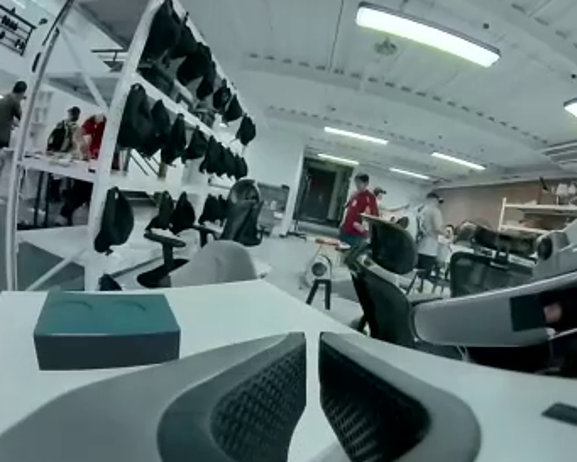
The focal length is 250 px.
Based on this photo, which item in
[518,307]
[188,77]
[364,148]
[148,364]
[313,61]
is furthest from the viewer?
[364,148]

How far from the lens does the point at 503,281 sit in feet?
3.399

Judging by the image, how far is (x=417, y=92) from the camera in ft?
10.148

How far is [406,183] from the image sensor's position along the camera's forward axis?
438.6 centimetres

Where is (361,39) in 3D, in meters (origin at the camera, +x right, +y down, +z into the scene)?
(0.781, -2.112, 2.297)

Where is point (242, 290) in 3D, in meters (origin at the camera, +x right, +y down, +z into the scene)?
(-0.157, 0.204, 0.870)

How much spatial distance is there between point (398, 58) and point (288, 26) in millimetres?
1349

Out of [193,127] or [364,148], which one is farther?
[364,148]

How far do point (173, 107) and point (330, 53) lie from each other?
2474 mm

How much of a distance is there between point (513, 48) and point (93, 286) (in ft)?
11.659

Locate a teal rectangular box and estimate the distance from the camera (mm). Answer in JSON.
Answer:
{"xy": [107, 329], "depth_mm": 374}

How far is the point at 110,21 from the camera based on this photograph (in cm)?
103.5

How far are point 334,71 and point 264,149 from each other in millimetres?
1855

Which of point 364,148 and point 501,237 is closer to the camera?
point 501,237

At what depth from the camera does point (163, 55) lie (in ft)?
3.181

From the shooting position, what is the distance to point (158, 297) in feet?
1.759

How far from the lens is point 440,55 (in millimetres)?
2106

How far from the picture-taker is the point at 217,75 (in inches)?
63.57
